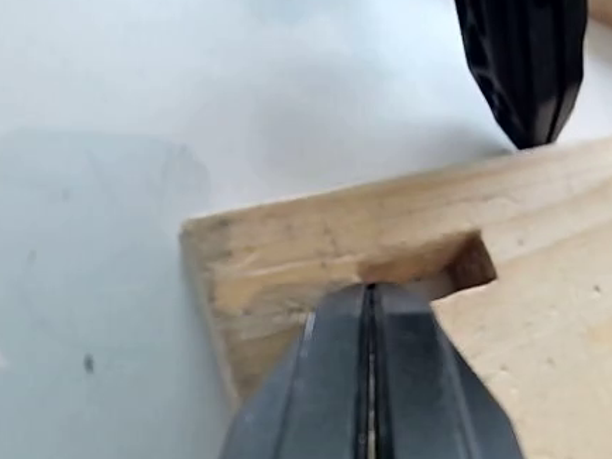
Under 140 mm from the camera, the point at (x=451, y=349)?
Yes.
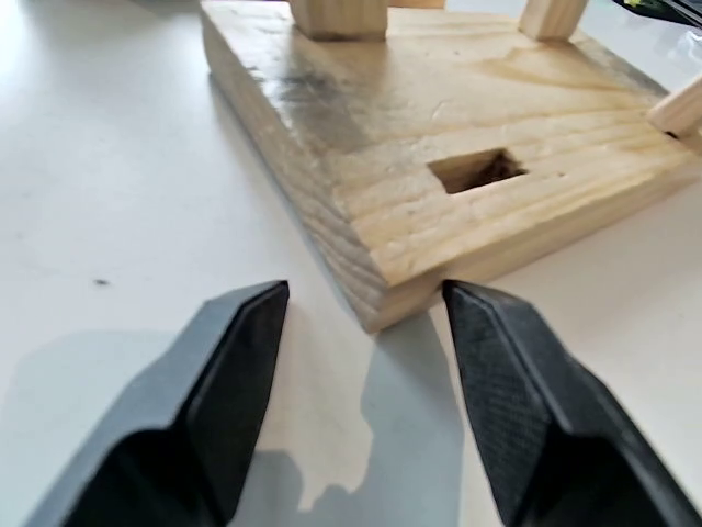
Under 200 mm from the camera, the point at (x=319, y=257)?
Yes.
